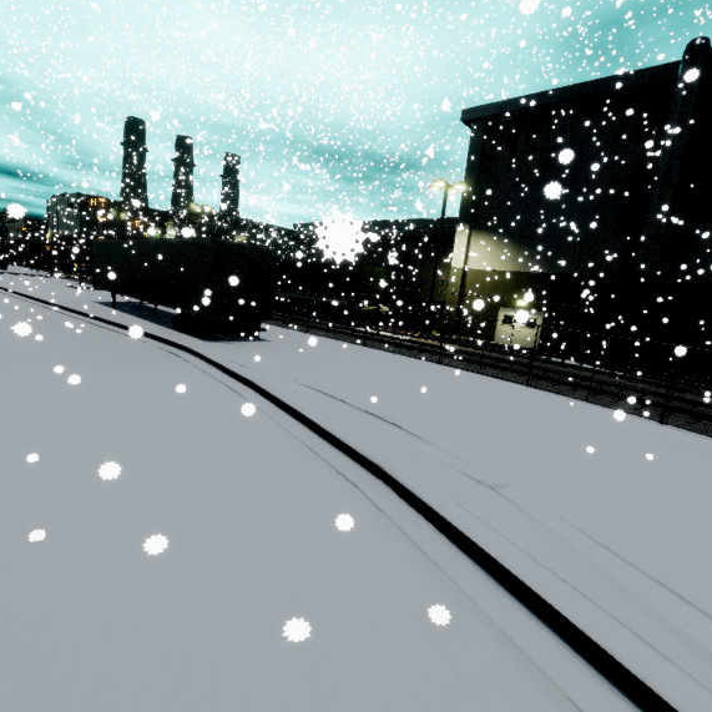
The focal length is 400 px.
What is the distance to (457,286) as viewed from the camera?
96.8 feet

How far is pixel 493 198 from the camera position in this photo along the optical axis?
27.9 m

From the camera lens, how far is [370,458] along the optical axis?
587cm

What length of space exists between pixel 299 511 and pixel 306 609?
58.0 inches

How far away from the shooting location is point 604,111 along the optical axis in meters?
23.4

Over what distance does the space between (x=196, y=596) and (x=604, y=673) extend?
3.26m

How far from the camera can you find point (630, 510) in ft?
16.7

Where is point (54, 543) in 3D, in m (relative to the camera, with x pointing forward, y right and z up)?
(3.79, -2.86, -1.78)

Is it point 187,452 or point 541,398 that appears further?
point 541,398

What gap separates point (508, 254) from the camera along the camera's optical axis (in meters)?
24.9

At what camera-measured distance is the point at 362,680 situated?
274 cm

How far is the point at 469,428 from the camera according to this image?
778 centimetres

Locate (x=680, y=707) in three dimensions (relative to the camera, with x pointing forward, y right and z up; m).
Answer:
(2.47, 2.07, -2.24)

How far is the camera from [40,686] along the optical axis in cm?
250

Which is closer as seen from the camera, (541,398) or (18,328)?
(18,328)

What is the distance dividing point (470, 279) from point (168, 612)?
29003 mm

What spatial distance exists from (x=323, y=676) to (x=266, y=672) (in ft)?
1.31

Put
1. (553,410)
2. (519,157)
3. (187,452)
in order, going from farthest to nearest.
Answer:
(519,157) > (553,410) > (187,452)

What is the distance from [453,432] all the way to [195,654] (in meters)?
5.56

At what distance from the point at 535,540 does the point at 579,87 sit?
28.1 metres

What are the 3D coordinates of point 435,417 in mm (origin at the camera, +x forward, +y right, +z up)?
(8301, 1681, -1287)

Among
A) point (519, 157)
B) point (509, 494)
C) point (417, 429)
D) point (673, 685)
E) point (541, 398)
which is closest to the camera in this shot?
point (673, 685)

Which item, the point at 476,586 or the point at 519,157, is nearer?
the point at 476,586
